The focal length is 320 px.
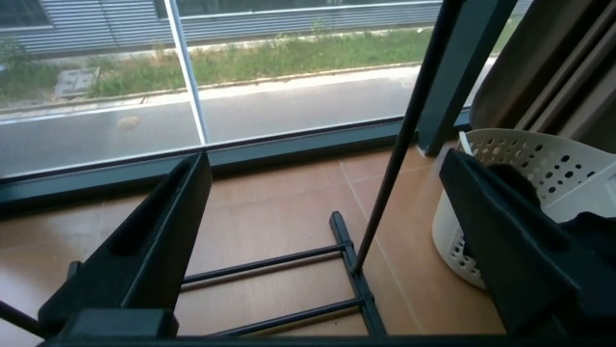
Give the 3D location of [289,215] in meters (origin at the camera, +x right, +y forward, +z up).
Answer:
(-0.045, 0.907, -0.119)

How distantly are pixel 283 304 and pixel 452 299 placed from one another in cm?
42.5

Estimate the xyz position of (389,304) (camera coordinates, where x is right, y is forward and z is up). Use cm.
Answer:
(20.2, 75.1, -31.2)

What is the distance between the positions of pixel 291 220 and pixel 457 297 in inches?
18.59

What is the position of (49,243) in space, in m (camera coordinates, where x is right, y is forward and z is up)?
(-0.697, 0.852, -0.190)

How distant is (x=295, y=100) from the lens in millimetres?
1201

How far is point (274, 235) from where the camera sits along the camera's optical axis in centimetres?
86.0

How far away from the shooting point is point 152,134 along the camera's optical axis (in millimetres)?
1113

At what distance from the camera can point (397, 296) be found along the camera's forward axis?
76.3 centimetres

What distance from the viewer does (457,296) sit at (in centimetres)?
78.5

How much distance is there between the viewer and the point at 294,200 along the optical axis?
952 mm

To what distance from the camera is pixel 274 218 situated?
0.90 metres

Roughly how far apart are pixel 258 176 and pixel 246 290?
1.273ft

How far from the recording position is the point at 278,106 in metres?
1.19

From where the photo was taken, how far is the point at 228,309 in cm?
72.7
